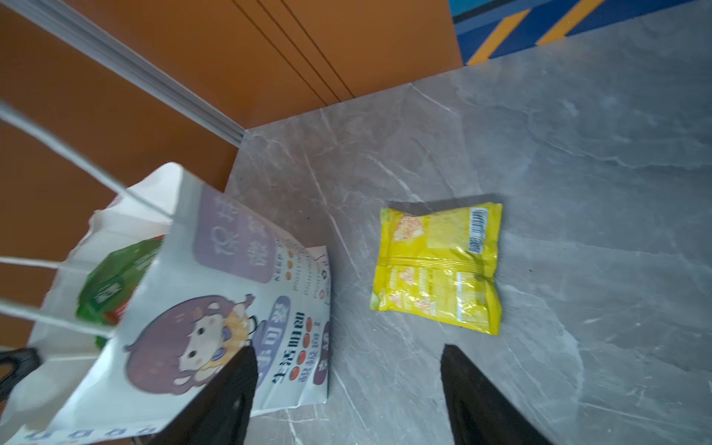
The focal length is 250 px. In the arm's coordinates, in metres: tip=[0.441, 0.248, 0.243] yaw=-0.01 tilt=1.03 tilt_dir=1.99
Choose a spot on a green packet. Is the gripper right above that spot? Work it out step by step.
Green packet: pixel (112, 282)
Spot straight below the gripper: (466, 343)
Error right in the image ≈ -0.287 m
Error up in the image ≈ 0.057 m
Image right, in the arm's axes = (cos(yaw), sin(yaw)) = (cos(-0.01), sin(-0.01)) = (1.000, -0.010)
Image up, in the arm's axes = (-sin(yaw), cos(yaw)) = (0.010, 1.000)
Move = error right × image right + error up × image up = -0.287 × (1.000, -0.010) + 0.057 × (0.010, 1.000) = (-0.286, 0.060) m
Goal = tip + move = (0.441, 0.248) + (-0.286, 0.060) = (0.155, 0.308) m
Length of the move = √((-0.286)² + 0.060²) = 0.292 m
Lined up (within 0.02 m)? 0.292 ≥ 0.02, so no
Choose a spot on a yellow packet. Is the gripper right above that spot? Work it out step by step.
Yellow packet: pixel (436, 266)
Spot straight below the gripper: (466, 343)
Error right in the image ≈ -0.012 m
Error up in the image ≈ 0.074 m
Image right, in the arm's axes = (cos(yaw), sin(yaw)) = (cos(-0.01), sin(-0.01)) = (1.000, -0.010)
Image up, in the arm's axes = (-sin(yaw), cos(yaw)) = (0.010, 1.000)
Move = error right × image right + error up × image up = -0.012 × (1.000, -0.010) + 0.074 × (0.010, 1.000) = (-0.011, 0.074) m
Goal = tip + move = (0.441, 0.248) + (-0.011, 0.074) = (0.430, 0.322) m
Length of the move = √((-0.011)² + 0.074²) = 0.075 m
Lined up (within 0.02 m)? 0.075 ≥ 0.02, so no
